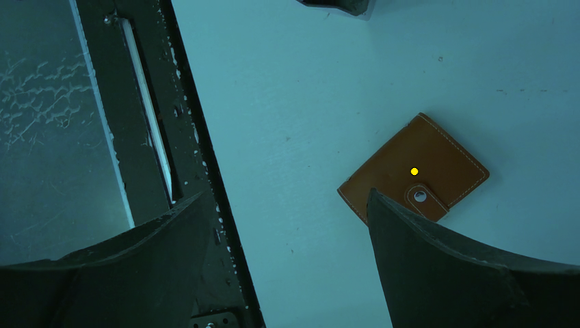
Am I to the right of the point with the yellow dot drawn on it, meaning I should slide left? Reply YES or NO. NO
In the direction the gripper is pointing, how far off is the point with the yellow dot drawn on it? 7.3 cm
